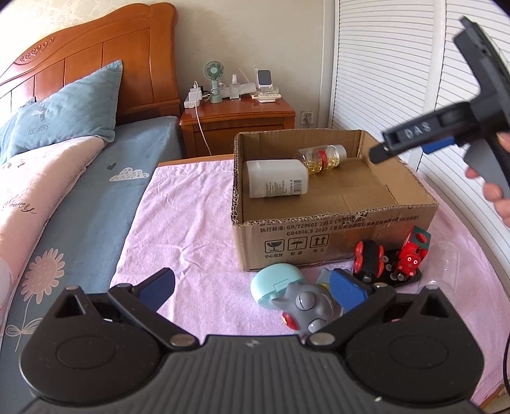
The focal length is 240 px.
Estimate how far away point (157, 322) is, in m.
0.066
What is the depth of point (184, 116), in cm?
89.2
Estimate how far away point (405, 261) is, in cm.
21.5
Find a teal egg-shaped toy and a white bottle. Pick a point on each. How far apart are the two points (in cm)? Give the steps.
Teal egg-shaped toy: at (270, 283), depth: about 23.4 cm
White bottle: at (270, 177), depth: about 31.6 cm
Gap in the image plane: about 12.0 cm
Depth gap = 31.6 - 23.4 = 8.2 cm
Total distance = sqrt(gap in the image plane^2 + depth gap^2) = sqrt(12.0^2 + 8.2^2) = 14.5 cm
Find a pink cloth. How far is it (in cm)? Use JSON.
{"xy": [181, 229], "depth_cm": 33.0}
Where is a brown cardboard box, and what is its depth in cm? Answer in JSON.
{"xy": [351, 203], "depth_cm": 32.9}
